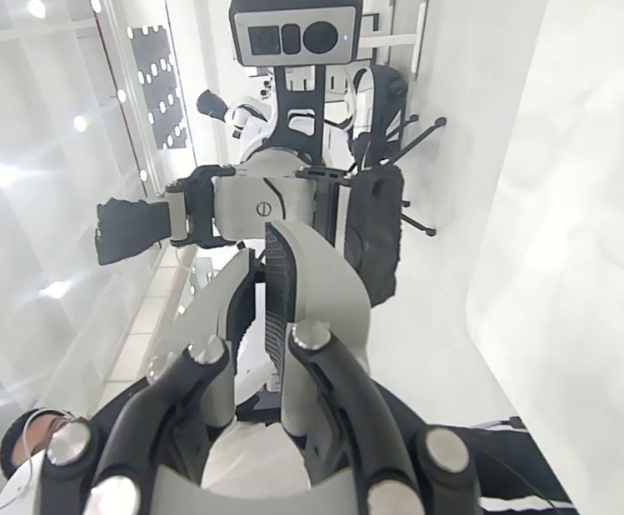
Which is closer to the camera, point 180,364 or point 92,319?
point 180,364

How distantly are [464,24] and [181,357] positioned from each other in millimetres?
2228

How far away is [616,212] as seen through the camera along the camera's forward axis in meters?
0.314

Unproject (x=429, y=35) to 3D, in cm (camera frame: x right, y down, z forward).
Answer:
(65.7, -129.5, 224.0)

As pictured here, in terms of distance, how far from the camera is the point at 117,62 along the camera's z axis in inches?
230.61

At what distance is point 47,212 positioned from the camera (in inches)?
172.31

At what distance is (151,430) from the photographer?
6.7 cm

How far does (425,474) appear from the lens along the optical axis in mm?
72

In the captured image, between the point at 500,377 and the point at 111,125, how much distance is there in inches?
268.37

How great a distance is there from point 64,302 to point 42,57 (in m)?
3.295

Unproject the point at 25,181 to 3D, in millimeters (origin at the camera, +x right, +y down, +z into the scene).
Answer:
(-3555, -942, 4061)

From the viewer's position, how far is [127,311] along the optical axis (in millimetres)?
5880

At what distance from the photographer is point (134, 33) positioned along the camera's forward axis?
233.45 inches

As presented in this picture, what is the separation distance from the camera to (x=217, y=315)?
96mm

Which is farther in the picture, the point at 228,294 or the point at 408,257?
the point at 408,257

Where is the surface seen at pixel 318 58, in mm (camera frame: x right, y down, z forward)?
(2, -109, 202)

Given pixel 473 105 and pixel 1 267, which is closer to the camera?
pixel 473 105

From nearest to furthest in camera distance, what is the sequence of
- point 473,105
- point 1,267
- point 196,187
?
1. point 196,187
2. point 473,105
3. point 1,267

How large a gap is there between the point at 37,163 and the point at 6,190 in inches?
24.38

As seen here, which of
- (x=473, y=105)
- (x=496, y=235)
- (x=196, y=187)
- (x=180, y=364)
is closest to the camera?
(x=180, y=364)

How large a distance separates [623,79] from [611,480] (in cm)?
30.5

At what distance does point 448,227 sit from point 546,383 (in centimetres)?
183.9

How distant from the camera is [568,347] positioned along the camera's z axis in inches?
14.64
